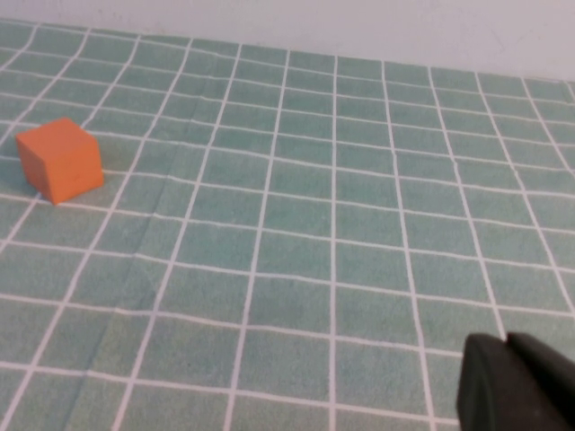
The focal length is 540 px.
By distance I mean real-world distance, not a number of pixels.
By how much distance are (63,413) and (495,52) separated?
52.8 centimetres

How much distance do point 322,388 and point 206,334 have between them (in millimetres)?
71

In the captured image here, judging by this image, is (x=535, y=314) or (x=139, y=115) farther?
(x=139, y=115)

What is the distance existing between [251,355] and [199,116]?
0.236 m

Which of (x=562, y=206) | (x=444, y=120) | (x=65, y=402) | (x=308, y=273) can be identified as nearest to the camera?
(x=65, y=402)

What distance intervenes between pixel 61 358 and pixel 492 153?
1.235 feet

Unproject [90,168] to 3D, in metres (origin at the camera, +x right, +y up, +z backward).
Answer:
(-0.129, 0.036, -0.369)

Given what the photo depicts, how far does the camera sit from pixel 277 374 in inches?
11.64

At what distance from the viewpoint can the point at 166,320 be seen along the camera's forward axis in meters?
0.311

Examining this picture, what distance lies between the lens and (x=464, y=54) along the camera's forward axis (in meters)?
0.577

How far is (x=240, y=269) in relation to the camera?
13.52 inches

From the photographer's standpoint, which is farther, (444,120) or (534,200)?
(444,120)

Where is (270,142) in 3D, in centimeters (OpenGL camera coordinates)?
(-0.8, 6.6, -44.8)

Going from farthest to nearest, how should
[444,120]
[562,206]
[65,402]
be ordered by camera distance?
[444,120], [562,206], [65,402]

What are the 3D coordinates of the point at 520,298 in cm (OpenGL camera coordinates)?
(15.7, -5.0, -35.7)

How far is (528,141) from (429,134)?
9.3cm

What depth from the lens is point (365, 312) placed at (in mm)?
333

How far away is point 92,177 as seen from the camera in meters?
0.375

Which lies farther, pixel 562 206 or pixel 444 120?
pixel 444 120

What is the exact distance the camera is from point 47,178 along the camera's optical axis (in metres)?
0.353

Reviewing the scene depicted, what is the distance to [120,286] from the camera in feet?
1.063

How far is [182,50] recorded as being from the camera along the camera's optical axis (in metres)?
0.542

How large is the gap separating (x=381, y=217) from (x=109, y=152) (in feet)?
0.691
